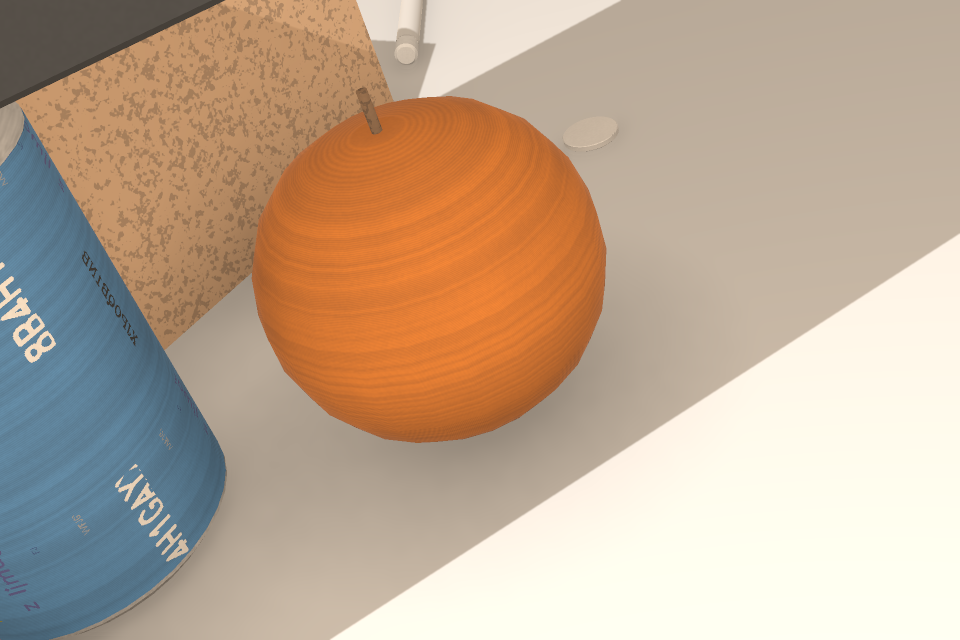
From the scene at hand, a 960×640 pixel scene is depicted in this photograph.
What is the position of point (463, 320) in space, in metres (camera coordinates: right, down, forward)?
(-0.003, 0.000, 0.237)

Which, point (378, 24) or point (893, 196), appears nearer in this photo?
point (893, 196)

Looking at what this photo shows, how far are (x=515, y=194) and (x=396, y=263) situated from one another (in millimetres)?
29

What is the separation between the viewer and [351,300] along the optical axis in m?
0.238

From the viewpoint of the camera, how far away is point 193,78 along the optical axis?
1.126 feet

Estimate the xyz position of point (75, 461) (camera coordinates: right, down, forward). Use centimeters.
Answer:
(-8.5, 3.0, 24.5)

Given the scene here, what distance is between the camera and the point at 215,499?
11.11 inches

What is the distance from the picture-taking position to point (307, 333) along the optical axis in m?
0.246

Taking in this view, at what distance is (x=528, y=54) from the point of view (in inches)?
17.37

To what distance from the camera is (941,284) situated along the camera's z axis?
0.278 metres

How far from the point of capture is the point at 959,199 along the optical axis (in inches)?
11.86

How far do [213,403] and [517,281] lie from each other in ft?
0.402

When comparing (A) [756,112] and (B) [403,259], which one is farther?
(A) [756,112]

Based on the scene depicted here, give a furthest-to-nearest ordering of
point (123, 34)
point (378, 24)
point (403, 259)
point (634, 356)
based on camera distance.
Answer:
1. point (378, 24)
2. point (634, 356)
3. point (403, 259)
4. point (123, 34)

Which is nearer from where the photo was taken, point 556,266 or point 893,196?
point 556,266

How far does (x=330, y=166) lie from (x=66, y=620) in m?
0.118

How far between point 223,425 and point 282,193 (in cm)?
8.6

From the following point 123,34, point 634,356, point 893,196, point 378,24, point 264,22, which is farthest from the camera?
point 378,24

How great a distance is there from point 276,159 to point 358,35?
0.175 ft

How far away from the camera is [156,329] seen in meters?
0.350

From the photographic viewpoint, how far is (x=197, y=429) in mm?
281

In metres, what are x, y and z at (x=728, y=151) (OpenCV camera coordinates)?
(0.075, -0.051, 0.350)

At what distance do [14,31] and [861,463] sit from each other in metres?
0.186
